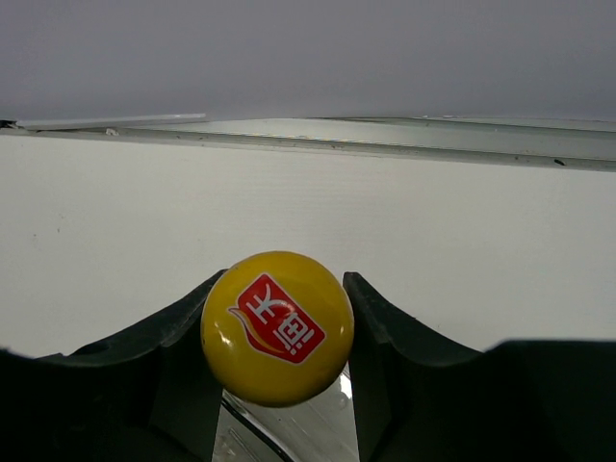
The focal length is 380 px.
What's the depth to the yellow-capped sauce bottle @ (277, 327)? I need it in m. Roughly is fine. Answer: ~0.09 meters.
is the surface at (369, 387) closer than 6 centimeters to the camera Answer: No.
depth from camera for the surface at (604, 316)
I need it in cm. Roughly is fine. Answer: ~26 centimeters.
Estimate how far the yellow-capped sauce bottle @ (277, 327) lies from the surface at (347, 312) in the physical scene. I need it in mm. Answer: ~19 millimeters.
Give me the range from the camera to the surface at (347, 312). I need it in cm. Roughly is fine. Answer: ~9 centimeters.
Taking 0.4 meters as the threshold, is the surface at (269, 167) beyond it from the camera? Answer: No.
